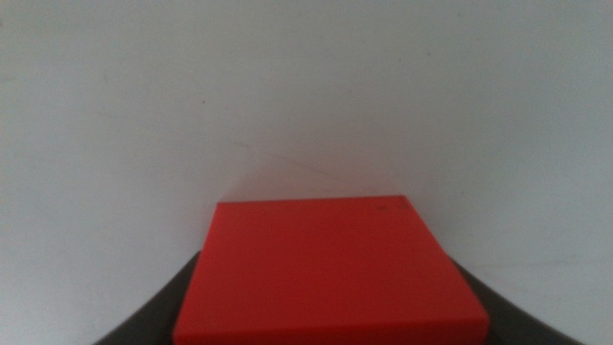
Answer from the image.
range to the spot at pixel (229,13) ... 10.4 cm.
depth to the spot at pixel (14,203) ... 11.6 cm.
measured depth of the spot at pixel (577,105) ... 11.7 cm.
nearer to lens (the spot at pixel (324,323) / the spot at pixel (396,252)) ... The spot at pixel (324,323).
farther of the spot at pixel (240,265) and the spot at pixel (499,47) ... The spot at pixel (499,47).
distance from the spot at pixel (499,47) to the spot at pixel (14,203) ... 13.3 cm.
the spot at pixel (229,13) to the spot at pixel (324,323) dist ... 7.4 cm.
